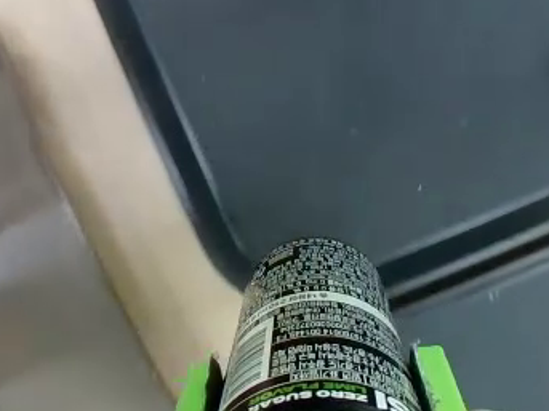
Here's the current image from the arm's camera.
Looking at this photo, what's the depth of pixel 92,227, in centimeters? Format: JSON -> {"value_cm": 29.6}
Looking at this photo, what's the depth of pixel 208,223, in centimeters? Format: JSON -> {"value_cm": 28.9}
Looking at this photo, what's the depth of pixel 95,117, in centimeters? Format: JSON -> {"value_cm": 28.2}
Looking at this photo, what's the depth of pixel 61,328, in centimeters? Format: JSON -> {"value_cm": 30.7}
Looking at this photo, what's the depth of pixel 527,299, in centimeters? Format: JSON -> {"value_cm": 29.8}
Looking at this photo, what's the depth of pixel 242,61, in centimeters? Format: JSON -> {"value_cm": 27.2}
